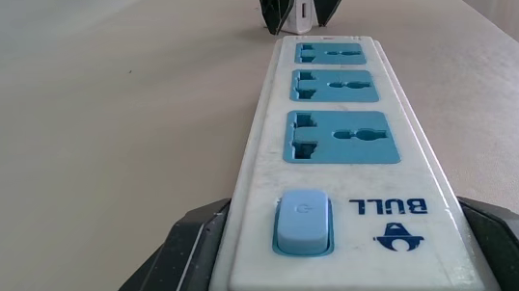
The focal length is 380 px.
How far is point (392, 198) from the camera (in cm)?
9.4
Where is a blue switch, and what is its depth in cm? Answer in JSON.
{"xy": [302, 224], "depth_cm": 8.1}
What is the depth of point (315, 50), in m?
0.194
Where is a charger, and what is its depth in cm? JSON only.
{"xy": [302, 11], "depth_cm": 31.6}
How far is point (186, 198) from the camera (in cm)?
14.5
